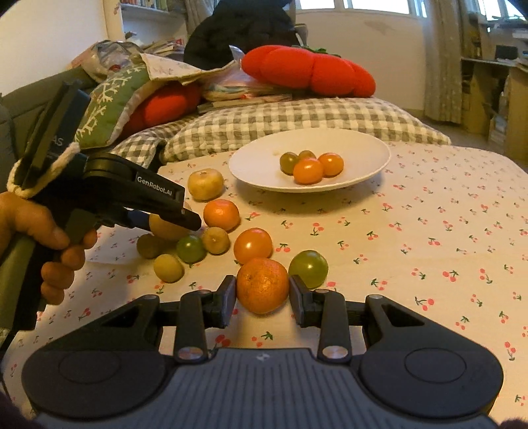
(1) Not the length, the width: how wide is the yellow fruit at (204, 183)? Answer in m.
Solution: approximately 0.050 meters
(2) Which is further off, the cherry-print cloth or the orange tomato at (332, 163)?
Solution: the orange tomato
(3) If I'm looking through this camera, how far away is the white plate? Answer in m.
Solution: approximately 0.339 meters
